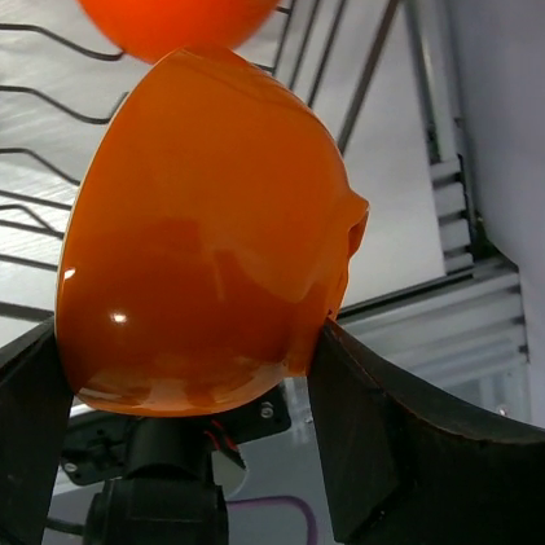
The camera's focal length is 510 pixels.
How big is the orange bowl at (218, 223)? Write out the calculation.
True size ~ 9.0 cm
Opposite edges: (158, 414), (263, 74)
Apparent size = sqrt((263 - 158)**2 + (414 - 74)**2) = 356 px
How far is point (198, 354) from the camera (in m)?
0.116
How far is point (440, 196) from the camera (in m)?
0.359
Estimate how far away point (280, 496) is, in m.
0.470
